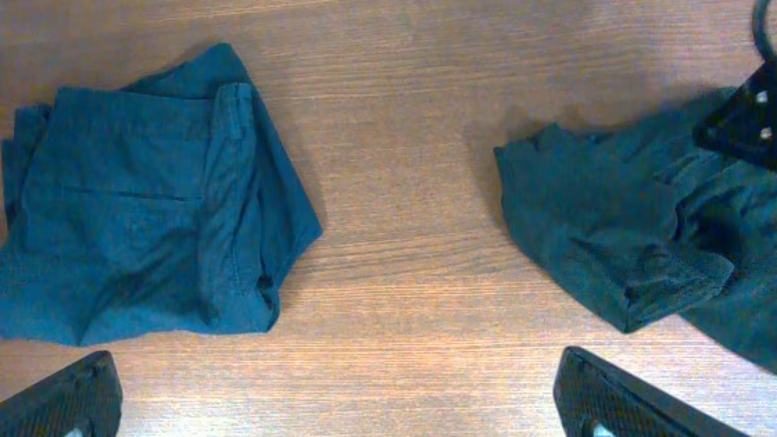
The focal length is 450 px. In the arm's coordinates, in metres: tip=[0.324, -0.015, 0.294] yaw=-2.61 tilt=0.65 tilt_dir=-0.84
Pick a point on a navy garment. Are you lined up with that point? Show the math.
Navy garment: pixel (163, 221)
Where the gripper would land if lowered straight down: (390, 317)
Error right in the image: about -0.205 m
Error up in the image: about 0.083 m
Image right, in the arm's axes = (cos(yaw), sin(yaw)) = (cos(-2.61), sin(-2.61)) = (-0.862, -0.507)
Image up, in the arm's axes = (-sin(yaw), cos(yaw)) = (0.507, -0.862)
Move = error right * image right + error up * image up = -0.205 * (-0.862, -0.507) + 0.083 * (0.507, -0.862) = (0.219, 0.032) m
Goal = tip + move = (0.324, -0.015) + (0.219, 0.032) = (0.543, 0.017) m
Distance to move = sqrt(0.219^2 + 0.032^2) = 0.221 m
Lined up (within 0.02 m)? 0.221 >= 0.02, so no
